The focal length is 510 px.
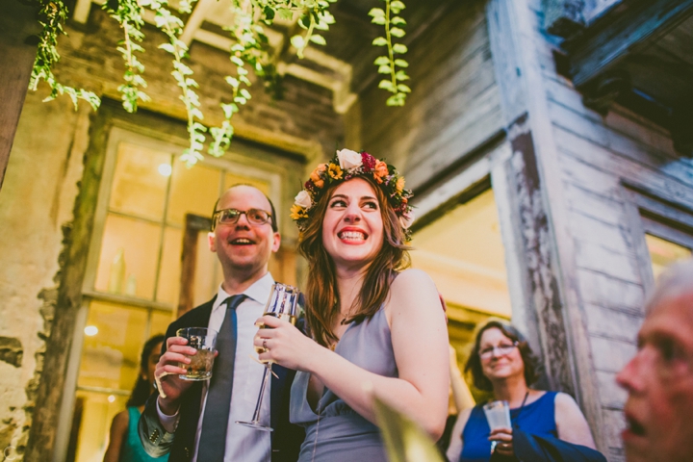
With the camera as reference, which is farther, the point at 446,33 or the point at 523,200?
the point at 446,33

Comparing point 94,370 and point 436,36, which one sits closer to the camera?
point 94,370

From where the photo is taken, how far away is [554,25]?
3506mm

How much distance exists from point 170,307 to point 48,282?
0.90 metres

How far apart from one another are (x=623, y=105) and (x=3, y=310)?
15.3 feet

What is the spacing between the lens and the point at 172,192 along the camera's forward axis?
4.53m

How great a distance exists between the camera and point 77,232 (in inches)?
152

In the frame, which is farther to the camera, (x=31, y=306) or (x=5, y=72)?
(x=31, y=306)

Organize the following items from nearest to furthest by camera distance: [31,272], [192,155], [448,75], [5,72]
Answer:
[5,72], [192,155], [31,272], [448,75]

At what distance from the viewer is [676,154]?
4.05 metres

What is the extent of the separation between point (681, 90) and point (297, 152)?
3.32 m

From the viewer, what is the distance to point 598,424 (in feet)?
8.73

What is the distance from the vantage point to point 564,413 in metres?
2.55

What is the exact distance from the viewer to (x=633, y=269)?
3326mm

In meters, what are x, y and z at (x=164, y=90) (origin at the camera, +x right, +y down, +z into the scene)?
(-1.62, -1.25, 4.51)

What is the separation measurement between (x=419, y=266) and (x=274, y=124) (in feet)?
6.89

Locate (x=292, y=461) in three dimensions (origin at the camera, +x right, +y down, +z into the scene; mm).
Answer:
(-184, 779, 1713)

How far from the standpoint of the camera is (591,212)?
3273mm

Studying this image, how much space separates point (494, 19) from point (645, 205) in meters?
1.78

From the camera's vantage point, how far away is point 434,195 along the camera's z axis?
13.7 ft

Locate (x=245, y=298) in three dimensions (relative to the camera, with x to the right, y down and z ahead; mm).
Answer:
(-430, 290, 2170)

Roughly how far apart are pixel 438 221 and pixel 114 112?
299cm

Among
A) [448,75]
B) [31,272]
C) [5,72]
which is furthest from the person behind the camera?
[448,75]
